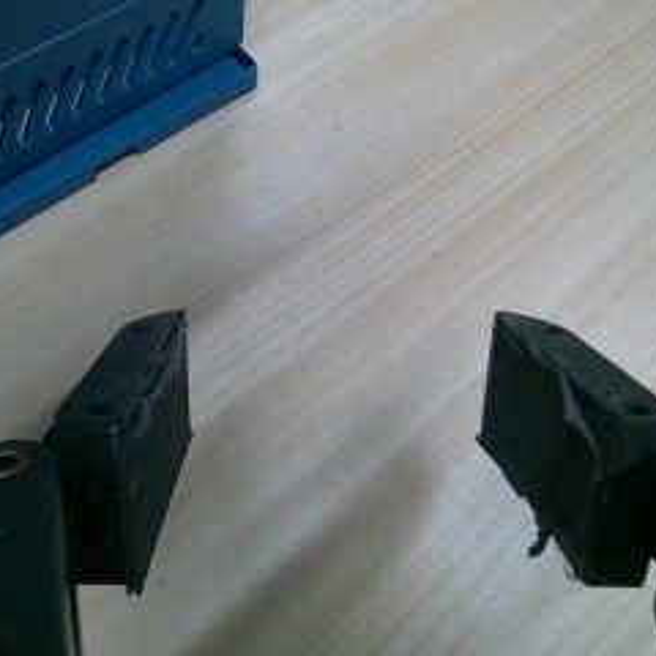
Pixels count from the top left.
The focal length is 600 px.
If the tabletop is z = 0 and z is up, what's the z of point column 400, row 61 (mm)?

0

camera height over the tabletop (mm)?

116

